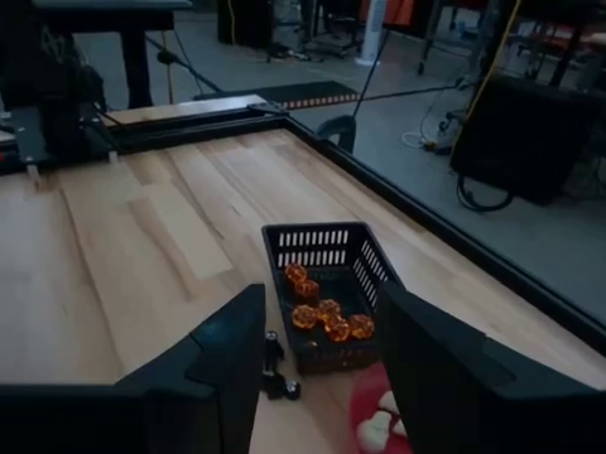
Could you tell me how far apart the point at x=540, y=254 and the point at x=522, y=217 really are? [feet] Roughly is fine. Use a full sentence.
The direct distance between the point at x=540, y=254 and the point at x=522, y=217 works out to 1 ft.
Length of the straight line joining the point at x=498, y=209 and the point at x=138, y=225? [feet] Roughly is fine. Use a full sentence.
The vector from the point at x=498, y=209 to the point at x=138, y=225 has a length of 7 ft.
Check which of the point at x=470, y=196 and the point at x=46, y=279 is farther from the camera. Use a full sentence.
Given the point at x=470, y=196 and the point at x=46, y=279, the farther one from the lens is the point at x=470, y=196.
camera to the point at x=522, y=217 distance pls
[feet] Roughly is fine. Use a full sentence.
The point at x=522, y=217 appears at a camera distance of 7 ft.
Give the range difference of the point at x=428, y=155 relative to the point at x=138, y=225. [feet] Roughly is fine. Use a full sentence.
The additional distance from the camera to the point at x=428, y=155, beyond the point at x=138, y=225, is 7 ft.
